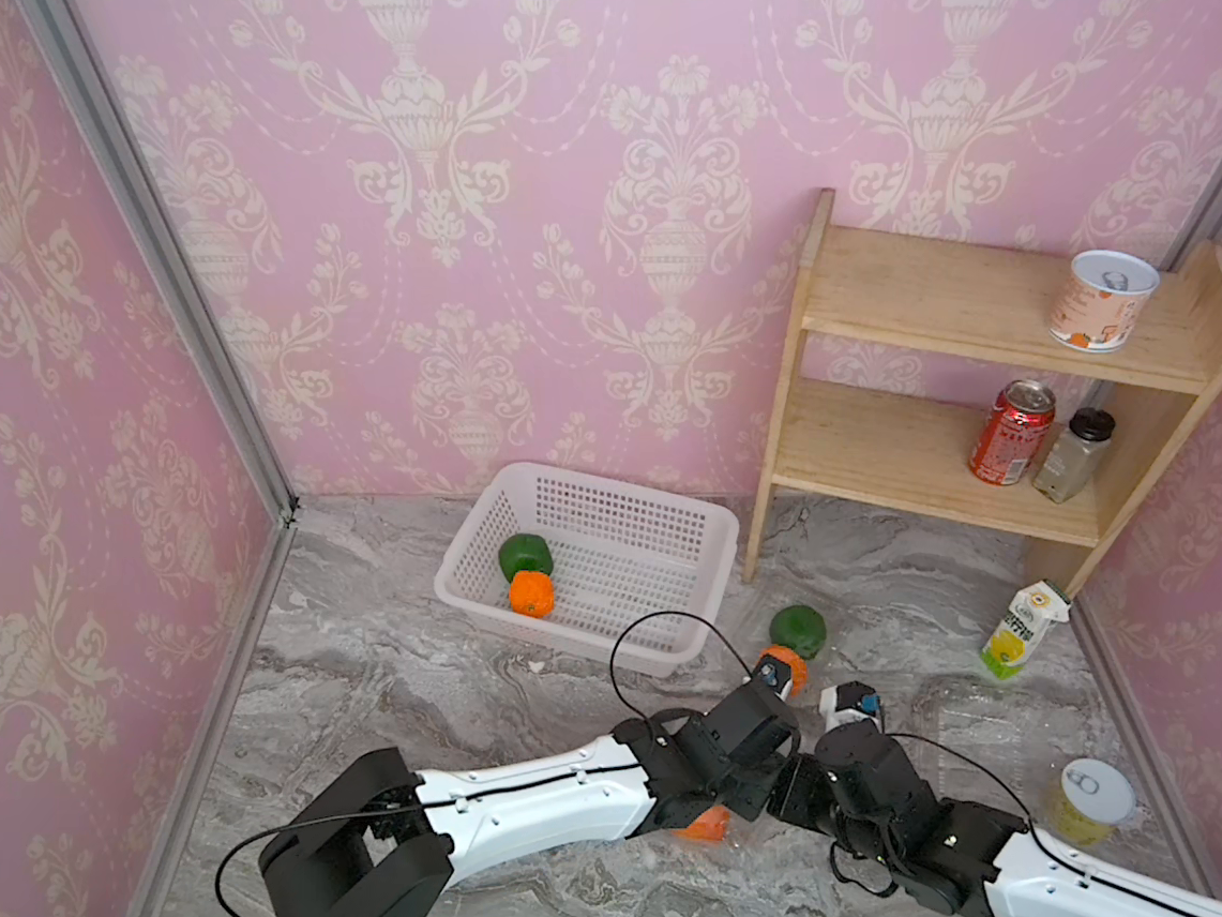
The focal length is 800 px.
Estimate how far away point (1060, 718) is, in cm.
99.5
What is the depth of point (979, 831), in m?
0.618
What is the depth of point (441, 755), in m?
0.963
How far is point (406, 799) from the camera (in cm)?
48.5
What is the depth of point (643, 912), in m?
0.849
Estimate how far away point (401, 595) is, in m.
1.118
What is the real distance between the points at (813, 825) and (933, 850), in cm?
15.1
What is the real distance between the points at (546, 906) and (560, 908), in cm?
1.5
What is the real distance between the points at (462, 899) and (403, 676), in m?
0.303
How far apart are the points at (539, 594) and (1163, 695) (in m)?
0.809
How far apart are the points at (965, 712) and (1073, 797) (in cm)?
15.9
